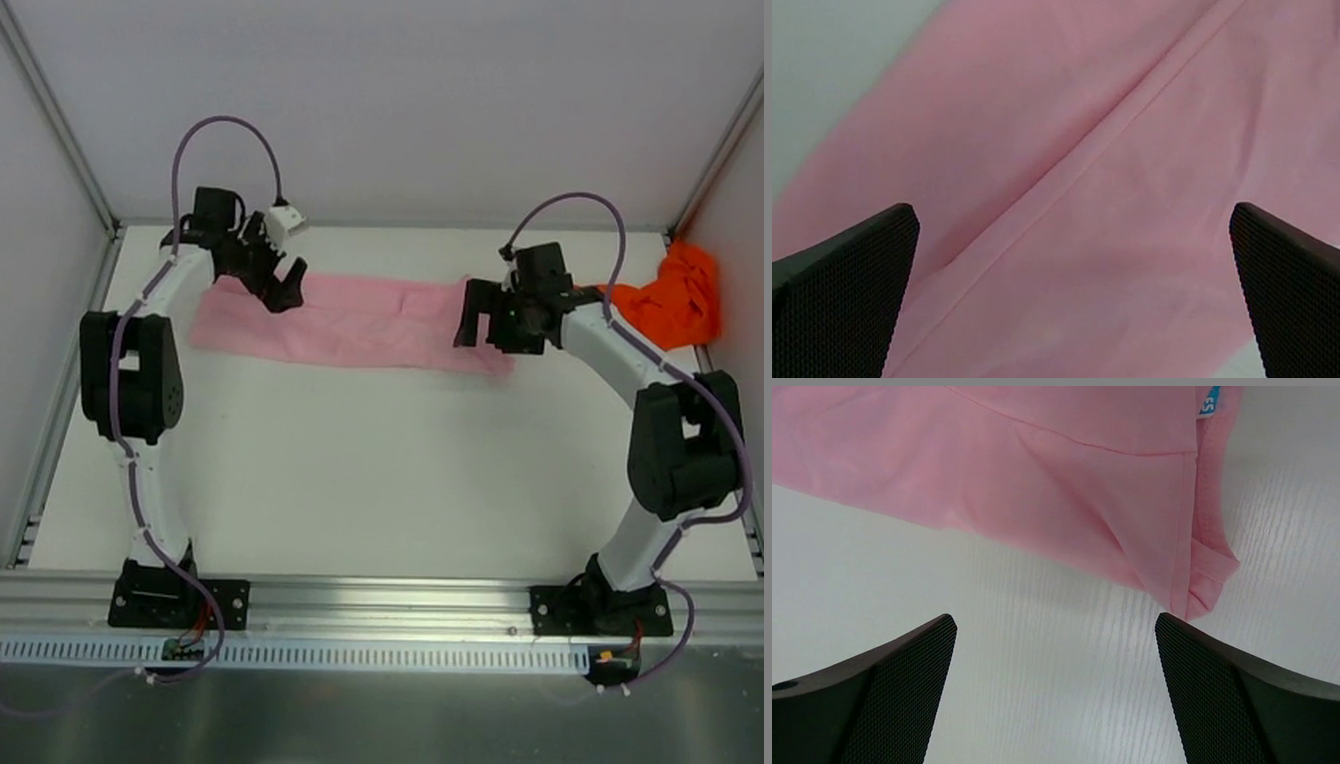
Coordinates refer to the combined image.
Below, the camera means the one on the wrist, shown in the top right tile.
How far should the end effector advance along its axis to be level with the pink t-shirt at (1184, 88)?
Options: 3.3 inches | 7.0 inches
3.3 inches
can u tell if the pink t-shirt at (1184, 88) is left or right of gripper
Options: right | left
right
